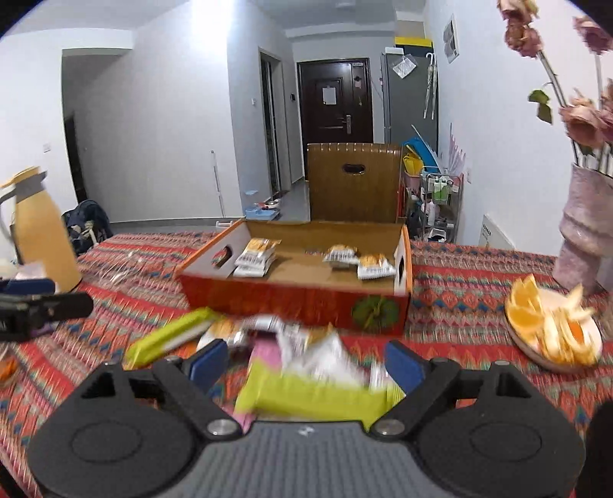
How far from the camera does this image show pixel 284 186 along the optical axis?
3982mm

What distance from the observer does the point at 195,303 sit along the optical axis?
0.41 meters

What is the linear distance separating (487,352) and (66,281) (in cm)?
80.8

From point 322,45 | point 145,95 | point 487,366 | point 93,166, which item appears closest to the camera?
point 487,366

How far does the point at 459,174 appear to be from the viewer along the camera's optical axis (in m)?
1.71

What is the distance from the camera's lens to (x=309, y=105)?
403.0 centimetres

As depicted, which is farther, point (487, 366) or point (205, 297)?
point (205, 297)

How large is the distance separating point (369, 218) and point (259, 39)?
312.0cm

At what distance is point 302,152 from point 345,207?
3.85 meters

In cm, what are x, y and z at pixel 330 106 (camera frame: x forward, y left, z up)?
(397.1, -36.3, 271.7)

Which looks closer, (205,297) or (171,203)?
(205,297)

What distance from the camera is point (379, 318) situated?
33.1 centimetres

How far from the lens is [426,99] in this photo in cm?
221.9

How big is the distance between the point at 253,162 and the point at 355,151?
7.218 ft

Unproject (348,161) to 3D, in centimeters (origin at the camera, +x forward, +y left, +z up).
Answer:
(108.9, -16.3, 46.9)

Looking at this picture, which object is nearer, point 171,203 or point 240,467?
point 240,467

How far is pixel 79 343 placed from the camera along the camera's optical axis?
345 millimetres

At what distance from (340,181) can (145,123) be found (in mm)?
2840

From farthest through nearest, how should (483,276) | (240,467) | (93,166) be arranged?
(93,166) → (483,276) → (240,467)

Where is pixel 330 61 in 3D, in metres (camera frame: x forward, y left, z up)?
(3.548, -0.352, 3.394)

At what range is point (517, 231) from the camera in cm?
87.1

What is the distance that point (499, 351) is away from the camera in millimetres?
293

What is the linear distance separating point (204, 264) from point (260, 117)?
10.444ft
